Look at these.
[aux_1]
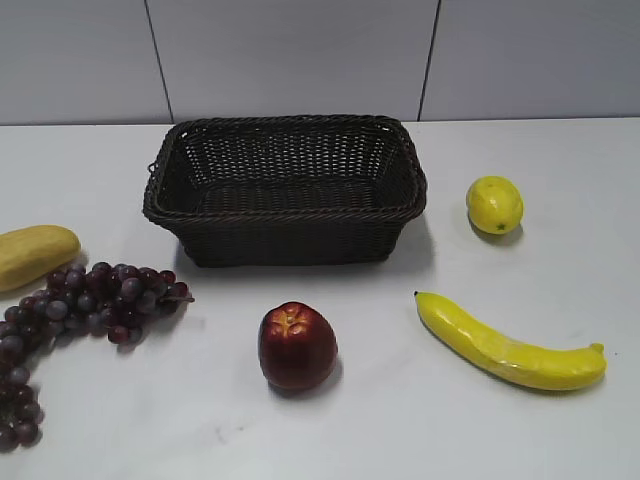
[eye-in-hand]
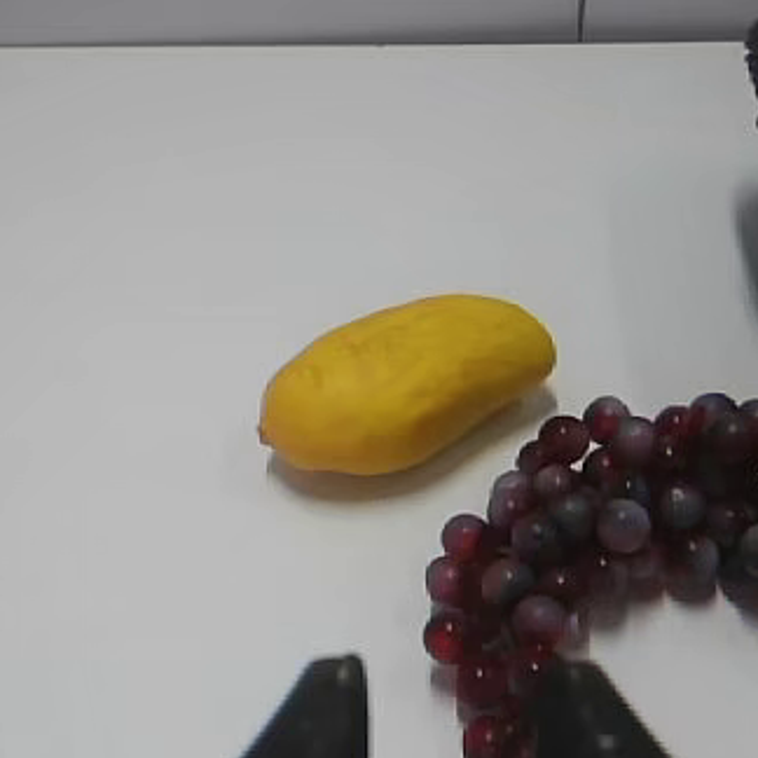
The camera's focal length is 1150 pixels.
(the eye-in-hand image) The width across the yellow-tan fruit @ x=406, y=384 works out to 0.061 meters.
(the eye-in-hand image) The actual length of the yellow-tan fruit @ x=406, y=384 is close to 0.121 meters.
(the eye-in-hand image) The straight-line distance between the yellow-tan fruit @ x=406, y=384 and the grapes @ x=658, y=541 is 0.106 meters.
